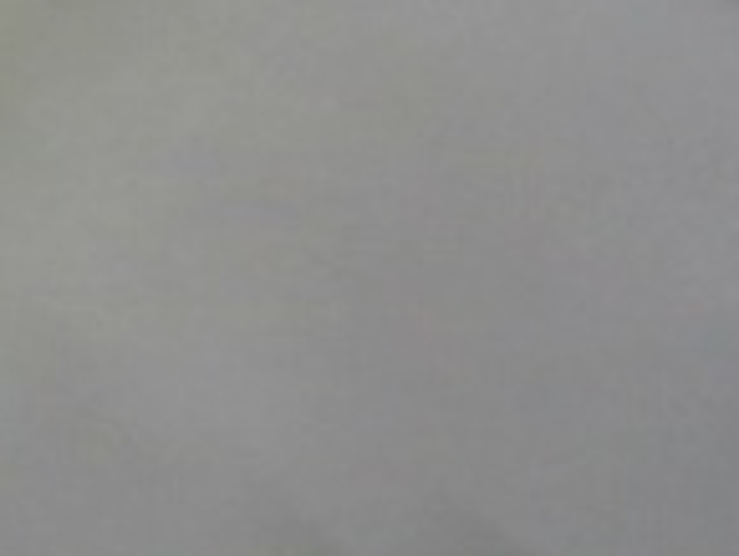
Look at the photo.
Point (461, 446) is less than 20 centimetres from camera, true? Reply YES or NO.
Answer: YES.
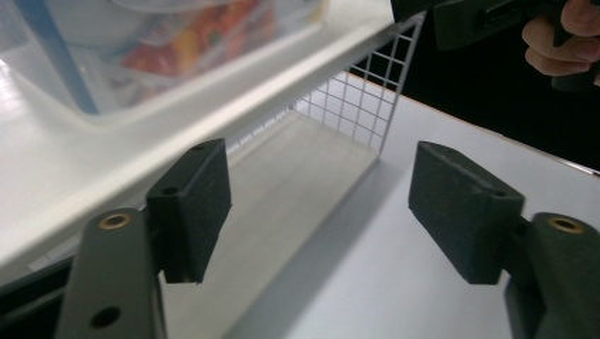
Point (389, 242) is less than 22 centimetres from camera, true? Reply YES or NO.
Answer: NO.
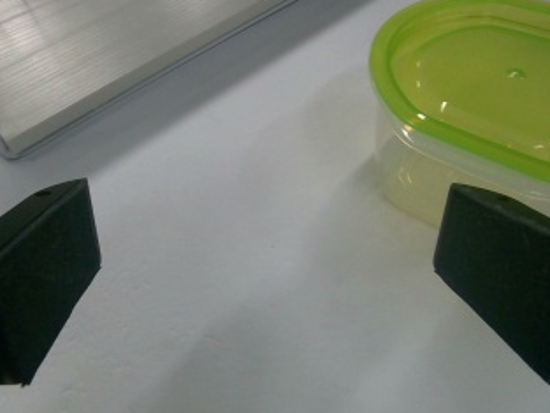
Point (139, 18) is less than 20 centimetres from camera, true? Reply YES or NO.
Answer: NO.
